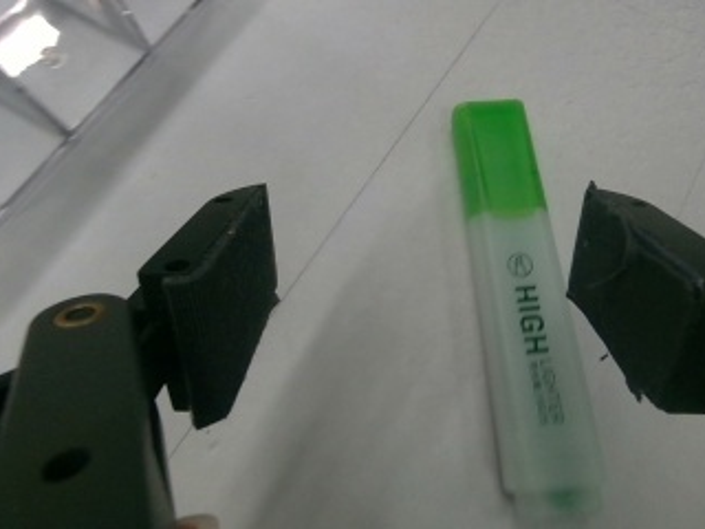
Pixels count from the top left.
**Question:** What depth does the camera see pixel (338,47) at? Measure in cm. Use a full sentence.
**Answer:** The estimated depth of pixel (338,47) from the camera is 17.6 cm.

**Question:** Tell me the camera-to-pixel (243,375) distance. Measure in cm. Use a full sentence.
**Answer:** The distance between the lens and pixel (243,375) is 9.5 cm.

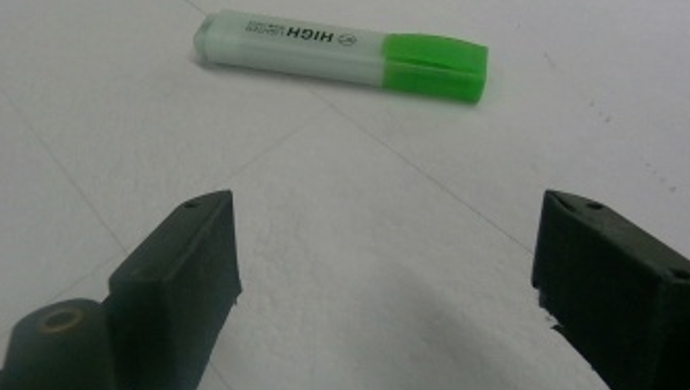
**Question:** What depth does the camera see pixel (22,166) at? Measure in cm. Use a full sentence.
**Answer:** The estimated depth of pixel (22,166) from the camera is 17.0 cm.

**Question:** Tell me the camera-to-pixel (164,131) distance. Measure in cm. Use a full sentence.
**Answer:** The distance between the lens and pixel (164,131) is 17.8 cm.

